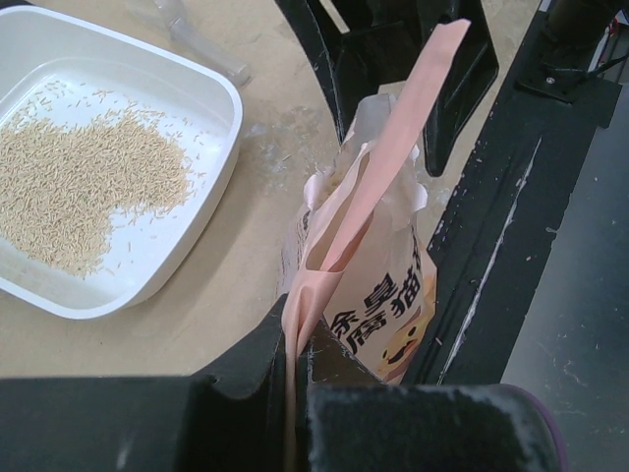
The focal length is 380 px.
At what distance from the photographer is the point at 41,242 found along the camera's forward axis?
1.384ft

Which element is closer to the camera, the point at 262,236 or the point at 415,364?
the point at 415,364

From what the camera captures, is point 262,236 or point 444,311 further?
point 262,236

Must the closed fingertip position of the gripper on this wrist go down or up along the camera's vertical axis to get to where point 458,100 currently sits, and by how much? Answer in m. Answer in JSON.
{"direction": "up", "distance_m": 0.107}

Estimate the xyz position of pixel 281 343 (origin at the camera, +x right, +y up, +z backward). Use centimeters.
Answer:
(-1.0, -2.6, -9.4)

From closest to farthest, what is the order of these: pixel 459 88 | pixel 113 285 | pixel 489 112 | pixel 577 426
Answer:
1. pixel 459 88
2. pixel 577 426
3. pixel 113 285
4. pixel 489 112

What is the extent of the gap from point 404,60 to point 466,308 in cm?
23.9

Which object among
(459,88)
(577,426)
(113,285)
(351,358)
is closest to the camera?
(351,358)

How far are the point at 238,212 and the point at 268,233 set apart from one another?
0.043m

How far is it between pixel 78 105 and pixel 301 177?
306mm

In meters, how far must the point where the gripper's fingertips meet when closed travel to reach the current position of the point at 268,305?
0.252

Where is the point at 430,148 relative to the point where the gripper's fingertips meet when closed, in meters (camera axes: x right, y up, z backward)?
(0.071, 0.075, -0.069)

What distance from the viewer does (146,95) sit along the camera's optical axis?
1.553 feet

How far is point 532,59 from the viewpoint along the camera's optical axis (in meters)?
0.463

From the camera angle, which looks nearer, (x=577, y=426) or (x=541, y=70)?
(x=577, y=426)

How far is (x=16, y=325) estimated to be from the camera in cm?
39.9

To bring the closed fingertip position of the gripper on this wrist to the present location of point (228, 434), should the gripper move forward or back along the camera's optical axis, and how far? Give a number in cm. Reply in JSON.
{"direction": "back", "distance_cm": 10.2}

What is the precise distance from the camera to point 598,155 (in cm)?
41.6

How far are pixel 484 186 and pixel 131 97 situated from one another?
44.0cm

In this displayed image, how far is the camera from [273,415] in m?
0.062

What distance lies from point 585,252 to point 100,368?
50.2 centimetres

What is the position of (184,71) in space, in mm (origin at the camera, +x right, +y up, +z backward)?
(-145, 178, -402)

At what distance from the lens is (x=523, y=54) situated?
0.471m

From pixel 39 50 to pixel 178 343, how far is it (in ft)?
1.332

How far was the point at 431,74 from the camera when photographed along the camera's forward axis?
89 millimetres

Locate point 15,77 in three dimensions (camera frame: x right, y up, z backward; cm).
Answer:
(-38.4, 20.3, -47.6)

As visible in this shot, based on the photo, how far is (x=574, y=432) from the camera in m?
0.334
